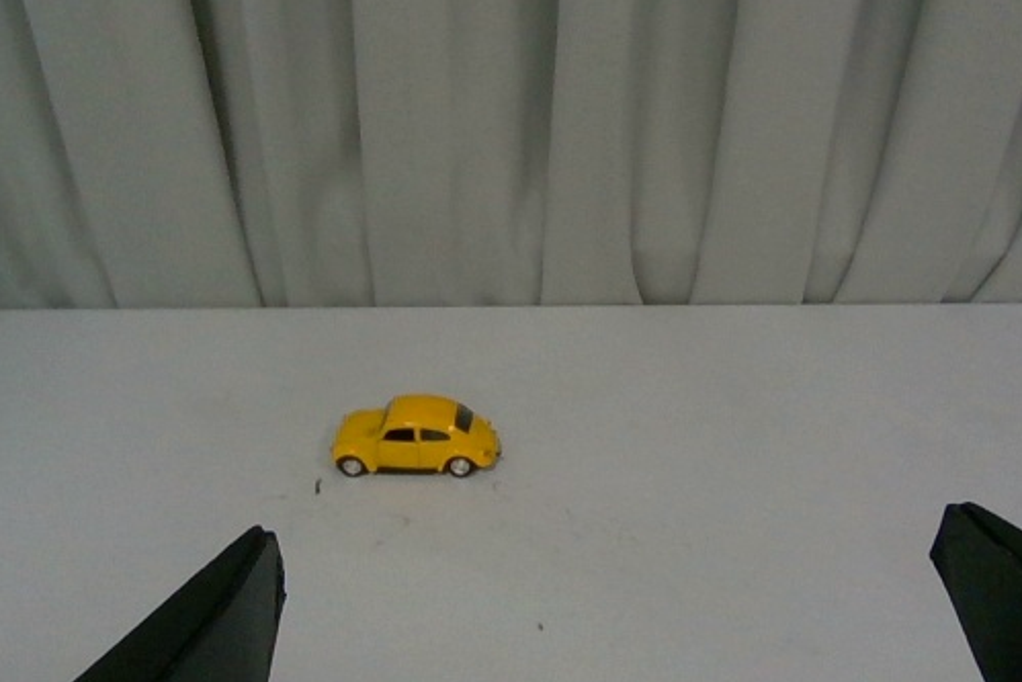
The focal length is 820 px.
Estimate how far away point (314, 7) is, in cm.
55.6
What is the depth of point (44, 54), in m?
0.55
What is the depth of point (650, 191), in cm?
63.0
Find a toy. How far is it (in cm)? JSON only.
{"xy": [422, 433], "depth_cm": 48.5}
